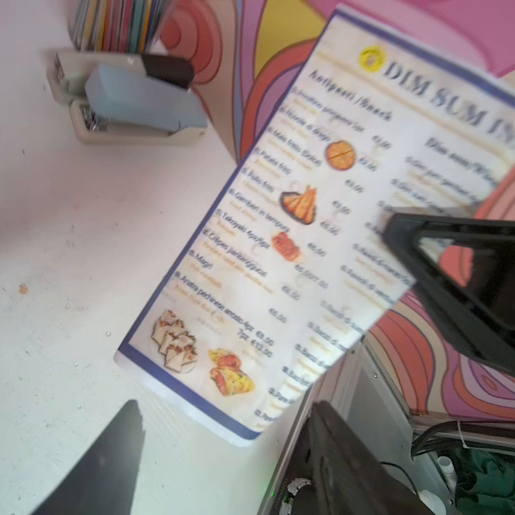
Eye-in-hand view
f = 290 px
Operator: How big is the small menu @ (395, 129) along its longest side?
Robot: 22.2 centimeters.
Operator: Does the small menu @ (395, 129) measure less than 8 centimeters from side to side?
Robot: Nope.
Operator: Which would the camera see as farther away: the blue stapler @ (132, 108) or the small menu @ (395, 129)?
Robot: The blue stapler.
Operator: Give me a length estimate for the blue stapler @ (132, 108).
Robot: 14.0 centimeters.
